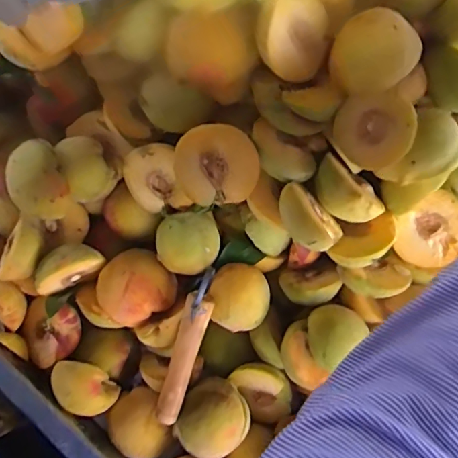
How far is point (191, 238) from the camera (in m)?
0.395
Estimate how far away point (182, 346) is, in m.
0.398
